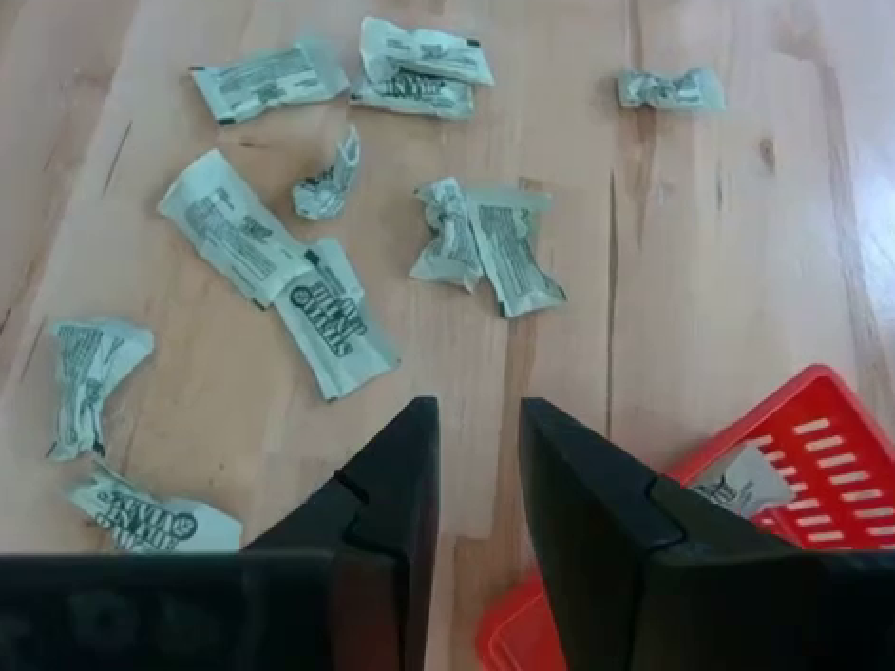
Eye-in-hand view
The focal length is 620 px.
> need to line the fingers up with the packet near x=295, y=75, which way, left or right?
Left.
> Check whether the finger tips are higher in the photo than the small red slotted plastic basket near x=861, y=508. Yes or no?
Yes.
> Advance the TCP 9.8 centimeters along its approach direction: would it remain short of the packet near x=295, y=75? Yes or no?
Yes.
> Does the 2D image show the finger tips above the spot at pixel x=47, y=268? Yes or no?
No.
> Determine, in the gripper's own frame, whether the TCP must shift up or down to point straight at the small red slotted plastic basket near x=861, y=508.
Down.
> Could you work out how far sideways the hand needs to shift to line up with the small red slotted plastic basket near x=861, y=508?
Right: 14.0 centimeters.
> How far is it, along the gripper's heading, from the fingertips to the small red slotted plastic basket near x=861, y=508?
~8.5 centimeters.
